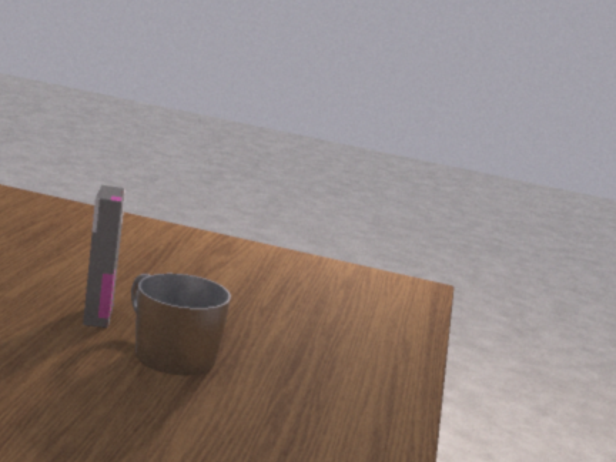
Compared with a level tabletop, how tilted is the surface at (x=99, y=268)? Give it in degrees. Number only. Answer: 90
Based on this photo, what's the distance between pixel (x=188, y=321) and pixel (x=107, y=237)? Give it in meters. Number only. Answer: 0.128
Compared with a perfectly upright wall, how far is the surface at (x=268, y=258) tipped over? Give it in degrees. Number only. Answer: 90
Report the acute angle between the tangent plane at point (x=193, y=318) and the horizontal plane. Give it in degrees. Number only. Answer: 89
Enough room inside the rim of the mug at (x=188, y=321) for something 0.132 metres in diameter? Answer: No.
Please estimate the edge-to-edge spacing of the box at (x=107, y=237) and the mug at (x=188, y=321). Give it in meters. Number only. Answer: 0.018
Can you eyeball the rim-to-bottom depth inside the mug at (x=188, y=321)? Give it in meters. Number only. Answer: 0.060
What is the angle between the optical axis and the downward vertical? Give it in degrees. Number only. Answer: 74
